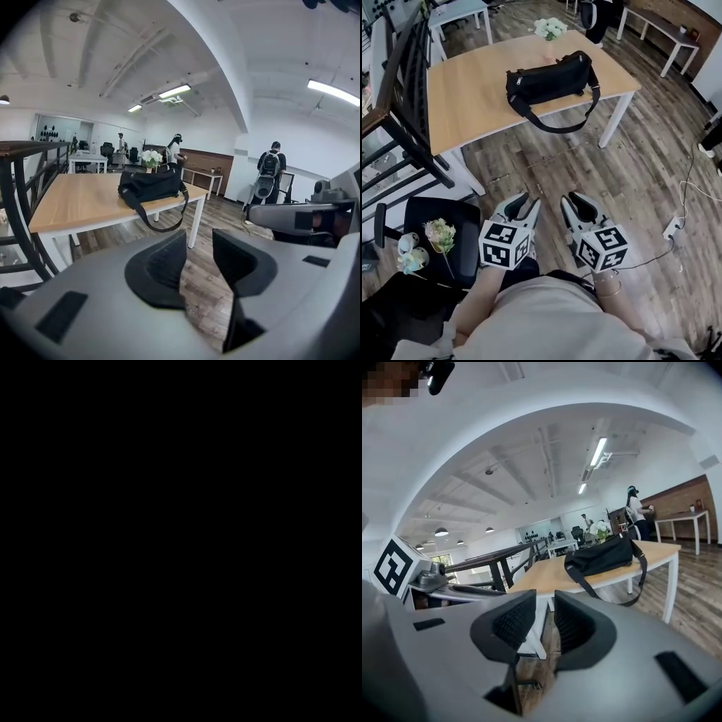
- the surface at [166, 104] depth (from camera) (meters): 3.51
- lens-to-distant people at [176, 146] distance (meters): 2.63
- the surface at [194, 137] to the distant people at [176, 146] straight line (meters): 1.53
- depth to the surface at [190, 273] (meters): 0.83
- distance camera to the surface at [200, 107] (meters): 3.48
- camera-to-surface at [288, 198] distance (meters): 1.57
- depth of the surface at [194, 137] (meters): 3.81
